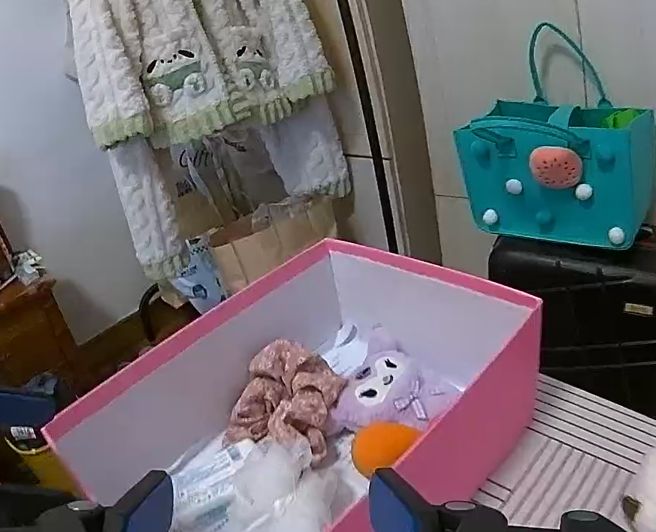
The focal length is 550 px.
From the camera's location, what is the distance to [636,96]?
849 millimetres

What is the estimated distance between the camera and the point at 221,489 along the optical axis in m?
0.36

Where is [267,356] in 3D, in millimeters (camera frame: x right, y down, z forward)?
(-48, 71, 434)

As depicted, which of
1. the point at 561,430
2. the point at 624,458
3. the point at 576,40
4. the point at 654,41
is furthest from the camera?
the point at 576,40

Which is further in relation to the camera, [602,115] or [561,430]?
[602,115]

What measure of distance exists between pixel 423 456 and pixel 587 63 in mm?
839

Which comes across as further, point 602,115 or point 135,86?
point 135,86

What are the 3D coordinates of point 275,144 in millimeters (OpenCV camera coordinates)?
(-129, -314, 1411)

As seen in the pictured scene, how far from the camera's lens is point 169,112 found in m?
1.10

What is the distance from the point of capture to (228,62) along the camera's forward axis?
3.772 ft

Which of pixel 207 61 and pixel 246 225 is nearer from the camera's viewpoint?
pixel 207 61

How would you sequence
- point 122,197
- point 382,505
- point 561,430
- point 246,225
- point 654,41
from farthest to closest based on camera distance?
point 246,225
point 122,197
point 654,41
point 561,430
point 382,505

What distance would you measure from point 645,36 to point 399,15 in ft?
1.90

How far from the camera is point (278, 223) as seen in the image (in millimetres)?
1348

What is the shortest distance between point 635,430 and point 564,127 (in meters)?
0.53

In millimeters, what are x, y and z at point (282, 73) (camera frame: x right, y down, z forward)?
(-95, -443, 1225)

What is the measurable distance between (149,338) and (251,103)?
3.266 ft

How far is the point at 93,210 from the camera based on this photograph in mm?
1628

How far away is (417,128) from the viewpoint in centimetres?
135.0

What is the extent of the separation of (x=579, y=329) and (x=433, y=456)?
0.69m

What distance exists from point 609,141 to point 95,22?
0.93 meters

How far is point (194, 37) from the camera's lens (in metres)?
1.08

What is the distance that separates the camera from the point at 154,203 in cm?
118.6
